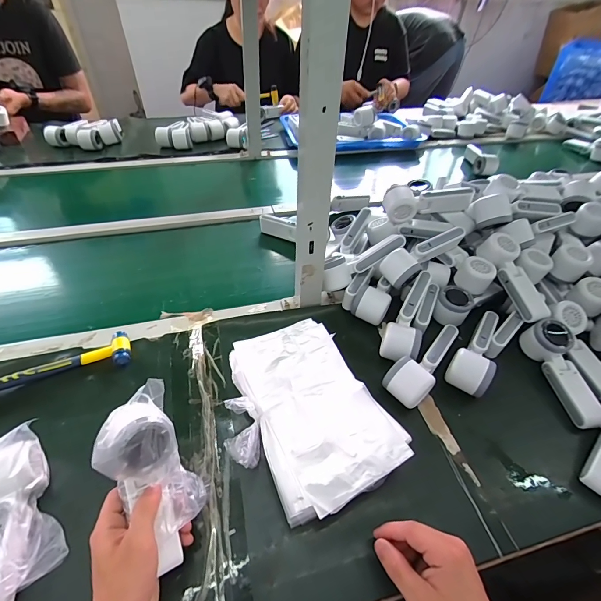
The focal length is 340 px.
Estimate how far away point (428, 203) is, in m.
0.66
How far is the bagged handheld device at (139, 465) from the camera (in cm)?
35.4
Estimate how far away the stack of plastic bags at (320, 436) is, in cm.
45.6
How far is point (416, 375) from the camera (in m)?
0.50
